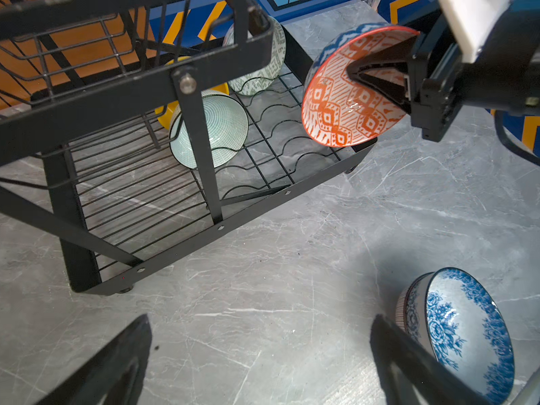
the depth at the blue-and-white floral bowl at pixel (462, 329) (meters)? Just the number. 0.285
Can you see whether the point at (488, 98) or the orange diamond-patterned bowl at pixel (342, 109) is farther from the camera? orange diamond-patterned bowl at pixel (342, 109)
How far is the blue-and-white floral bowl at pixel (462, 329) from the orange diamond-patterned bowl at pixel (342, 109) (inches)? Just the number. 11.3
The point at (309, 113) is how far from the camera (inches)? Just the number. 9.7
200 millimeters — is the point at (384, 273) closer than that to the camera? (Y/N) N
